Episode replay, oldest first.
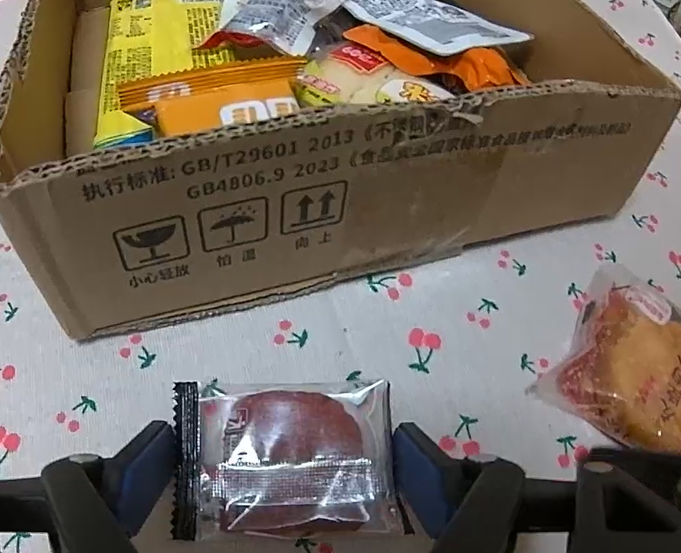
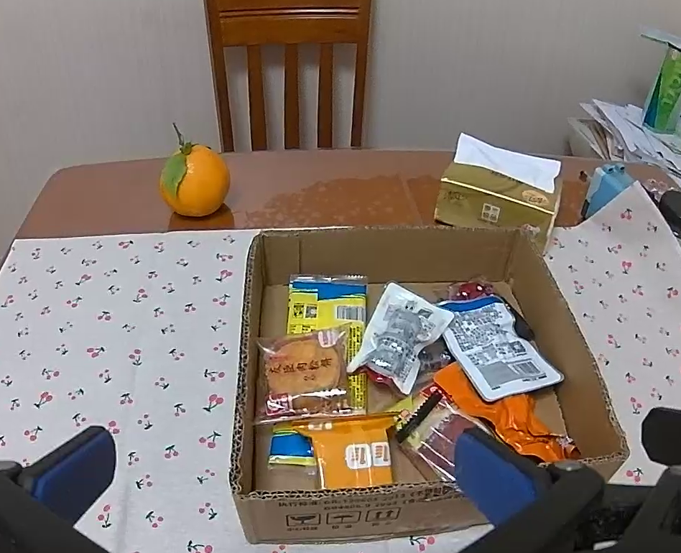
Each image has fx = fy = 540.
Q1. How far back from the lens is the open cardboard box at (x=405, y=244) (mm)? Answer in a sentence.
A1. The camera sees the open cardboard box at (x=405, y=244) at a depth of 478 mm.

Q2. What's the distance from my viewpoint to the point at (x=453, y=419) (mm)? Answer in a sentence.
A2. In this image, the depth of the point at (x=453, y=419) is roughly 354 mm.

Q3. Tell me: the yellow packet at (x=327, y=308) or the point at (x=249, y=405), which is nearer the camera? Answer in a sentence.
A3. Of the yellow packet at (x=327, y=308) and the point at (x=249, y=405), the camera is closer to the point at (x=249, y=405).

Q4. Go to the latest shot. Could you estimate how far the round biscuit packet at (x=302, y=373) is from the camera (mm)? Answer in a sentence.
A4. The range from the camera to the round biscuit packet at (x=302, y=373) is 368 mm.

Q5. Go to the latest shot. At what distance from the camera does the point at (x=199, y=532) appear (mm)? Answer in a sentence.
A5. The estimated depth of the point at (x=199, y=532) from the camera is 322 mm.

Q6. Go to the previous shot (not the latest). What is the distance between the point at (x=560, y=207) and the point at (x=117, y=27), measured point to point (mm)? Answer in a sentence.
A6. The point at (x=560, y=207) and the point at (x=117, y=27) sit about 227 mm from each other.

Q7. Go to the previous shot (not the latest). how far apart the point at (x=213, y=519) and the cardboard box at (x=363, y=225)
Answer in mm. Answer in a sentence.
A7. Between the point at (x=213, y=519) and the cardboard box at (x=363, y=225), the distance is 100 mm.

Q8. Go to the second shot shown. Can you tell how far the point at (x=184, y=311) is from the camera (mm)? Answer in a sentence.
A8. The point at (x=184, y=311) appears at a camera distance of 477 mm.

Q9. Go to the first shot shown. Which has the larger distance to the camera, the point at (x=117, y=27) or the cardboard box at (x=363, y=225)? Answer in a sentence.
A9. Of the point at (x=117, y=27) and the cardboard box at (x=363, y=225), the one with the larger depth is the point at (x=117, y=27).

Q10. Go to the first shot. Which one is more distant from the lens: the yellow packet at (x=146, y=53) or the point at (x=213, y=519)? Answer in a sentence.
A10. Of the yellow packet at (x=146, y=53) and the point at (x=213, y=519), the one sitting further away is the yellow packet at (x=146, y=53).

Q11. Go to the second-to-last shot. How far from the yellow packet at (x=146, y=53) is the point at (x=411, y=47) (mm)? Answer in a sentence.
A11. Measured point to point, the point at (x=411, y=47) and the yellow packet at (x=146, y=53) are 123 mm apart.

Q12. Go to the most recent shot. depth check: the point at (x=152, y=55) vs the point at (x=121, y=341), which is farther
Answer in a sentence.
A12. Of the pair the point at (x=152, y=55) and the point at (x=121, y=341), the one farther out is the point at (x=152, y=55).

